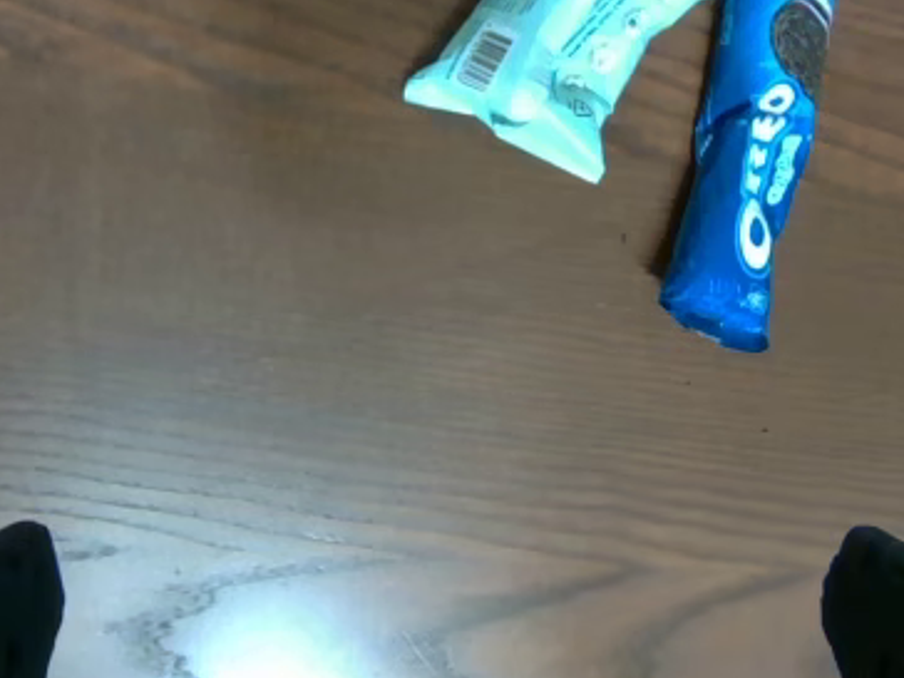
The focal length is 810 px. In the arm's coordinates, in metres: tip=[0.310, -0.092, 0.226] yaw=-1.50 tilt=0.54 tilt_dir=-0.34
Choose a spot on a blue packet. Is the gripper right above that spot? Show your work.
Blue packet: at (756, 122)
Going straight down, the gripper lands at: (299, 386)
Gap right in the picture ≈ 0.182 m
Gap up in the picture ≈ 0.111 m
Picture right, in the arm's axes = (cos(yaw), sin(yaw)) = (cos(-1.50), sin(-1.50)) = (0.071, -0.997)
Picture up, in the arm's axes = (-sin(yaw), cos(yaw)) = (0.997, 0.071)
Move = gap right × picture right + gap up × picture up = 0.182 × (0.071, -0.997) + 0.111 × (0.997, 0.071) = (0.124, -0.174) m
Target = tip + move = (0.310, -0.092) + (0.124, -0.174) = (0.434, -0.266) m
Length of the move = √(0.124² + (-0.174)²) = 0.214 m
Lined up (within 0.02 m)? 0.214 ≥ 0.02, so no
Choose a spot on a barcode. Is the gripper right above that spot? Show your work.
Barcode: at (485, 58)
Going straight down, the gripper lands at: (299, 386)
Gap right in the picture ≈ 0.066 m
Gap up in the picture ≈ 0.129 m
Picture right, in the arm's axes = (cos(yaw), sin(yaw)) = (cos(-1.50), sin(-1.50)) = (0.071, -0.997)
Picture up, in the arm's axes = (-sin(yaw), cos(yaw)) = (0.997, 0.071)
Move = gap right × picture right + gap up × picture up = 0.066 × (0.071, -0.997) + 0.129 × (0.997, 0.071) = (0.133, -0.057) m
Target = tip + move = (0.310, -0.092) + (0.133, -0.057) = (0.443, -0.149) m
Length of the move = √(0.133² + (-0.057)²) = 0.145 m
Lined up (within 0.02 m)? 0.145 ≥ 0.02, so no
